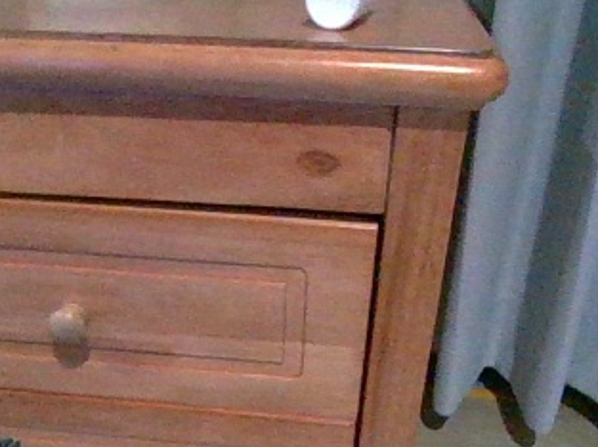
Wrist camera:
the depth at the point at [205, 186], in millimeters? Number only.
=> 444
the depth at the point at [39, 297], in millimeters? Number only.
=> 492
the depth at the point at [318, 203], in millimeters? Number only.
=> 445
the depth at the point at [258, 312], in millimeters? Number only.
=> 482
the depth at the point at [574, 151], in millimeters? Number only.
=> 773
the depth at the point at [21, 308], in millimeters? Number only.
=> 497
